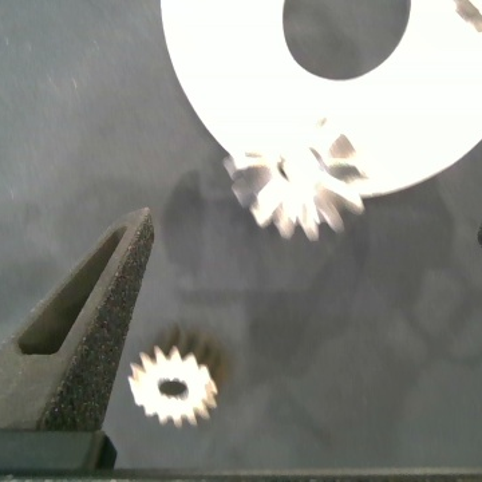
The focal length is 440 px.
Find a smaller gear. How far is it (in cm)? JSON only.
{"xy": [173, 387], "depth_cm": 20.9}
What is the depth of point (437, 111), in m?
0.169
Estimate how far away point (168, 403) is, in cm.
20.8
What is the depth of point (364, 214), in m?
0.191
